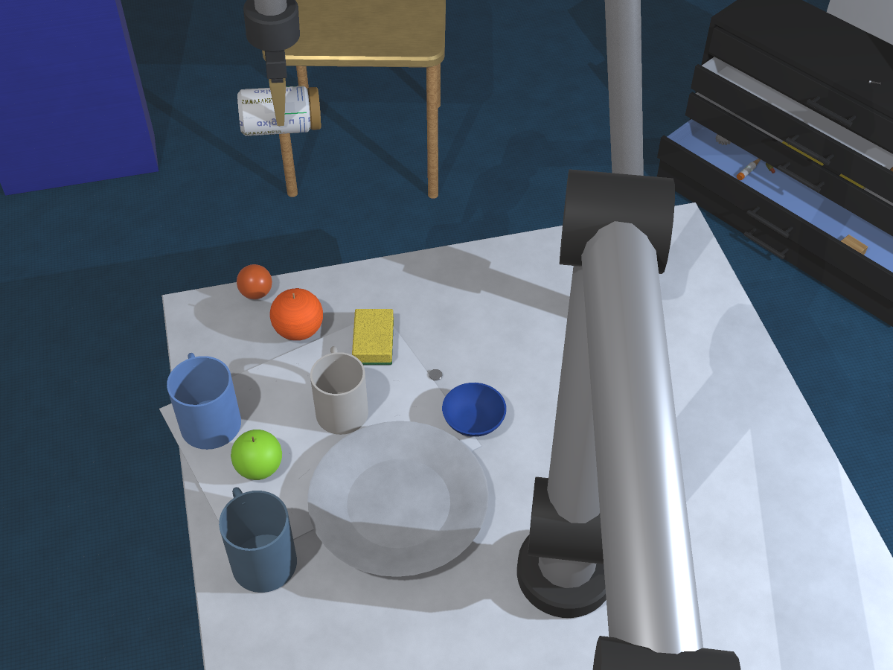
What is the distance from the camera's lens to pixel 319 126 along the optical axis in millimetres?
1662

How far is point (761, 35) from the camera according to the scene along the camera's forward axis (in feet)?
9.09

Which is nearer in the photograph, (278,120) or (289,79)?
(278,120)

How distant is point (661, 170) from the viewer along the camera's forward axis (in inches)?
119.90

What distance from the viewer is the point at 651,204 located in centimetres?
112.6

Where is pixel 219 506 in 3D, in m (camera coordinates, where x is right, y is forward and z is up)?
(-0.319, 1.591, -0.241)

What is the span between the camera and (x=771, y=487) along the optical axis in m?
1.62

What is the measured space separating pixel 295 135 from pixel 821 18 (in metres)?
1.44

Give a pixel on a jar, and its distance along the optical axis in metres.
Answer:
(264, 114), 1.631 metres

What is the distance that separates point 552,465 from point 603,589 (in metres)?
0.23

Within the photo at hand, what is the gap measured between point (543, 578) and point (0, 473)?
58.88 inches

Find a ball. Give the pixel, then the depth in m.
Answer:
[254, 281], 1.802 m

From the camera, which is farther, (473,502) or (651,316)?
(473,502)

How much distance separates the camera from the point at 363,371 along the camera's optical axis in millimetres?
1625

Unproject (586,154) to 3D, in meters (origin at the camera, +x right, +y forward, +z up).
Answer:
(0.392, 3.169, 0.505)

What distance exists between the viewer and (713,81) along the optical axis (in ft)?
9.34

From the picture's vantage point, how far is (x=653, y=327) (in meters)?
1.06

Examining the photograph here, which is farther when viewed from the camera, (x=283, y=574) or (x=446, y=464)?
(x=446, y=464)

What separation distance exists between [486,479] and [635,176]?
58.4 cm
